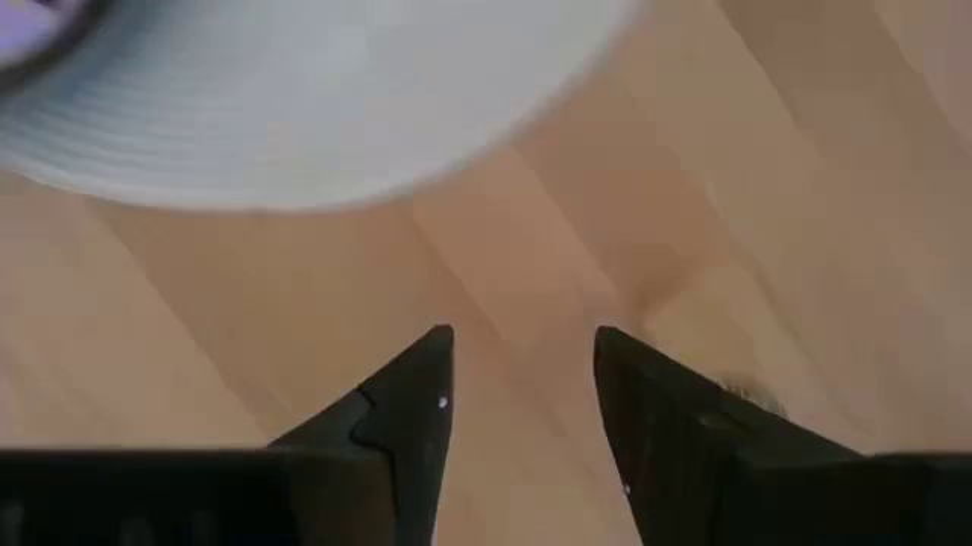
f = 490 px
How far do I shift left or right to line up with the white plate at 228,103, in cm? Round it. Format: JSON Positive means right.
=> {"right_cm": -11}
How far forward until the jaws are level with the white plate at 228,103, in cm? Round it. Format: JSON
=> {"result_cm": 10}
